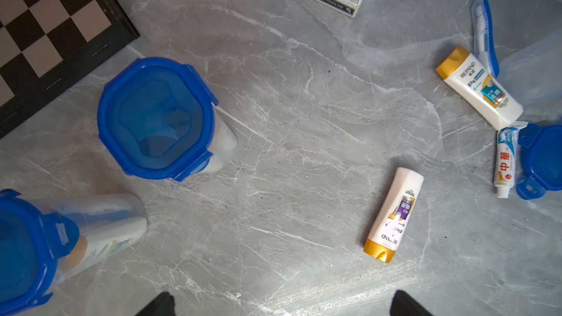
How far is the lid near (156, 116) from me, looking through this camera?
Estimated at 16.9 cm.
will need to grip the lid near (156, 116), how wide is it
Approximately 8.6 cm.
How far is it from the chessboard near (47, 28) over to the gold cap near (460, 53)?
Around 52.4 cm, point to point.
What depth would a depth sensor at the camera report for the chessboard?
Looks like 27.2 cm.
